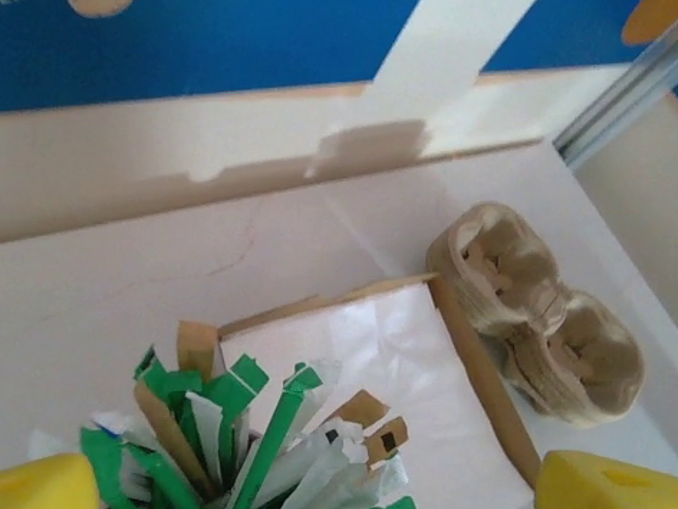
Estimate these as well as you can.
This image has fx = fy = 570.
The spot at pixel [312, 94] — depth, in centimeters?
45.9 centimeters

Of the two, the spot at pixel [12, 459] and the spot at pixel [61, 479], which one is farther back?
The spot at pixel [12, 459]

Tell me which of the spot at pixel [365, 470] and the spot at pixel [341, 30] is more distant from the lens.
The spot at pixel [341, 30]

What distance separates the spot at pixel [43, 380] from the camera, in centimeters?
38.4 centimeters

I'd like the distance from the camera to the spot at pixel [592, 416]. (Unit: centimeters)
47.3 centimeters

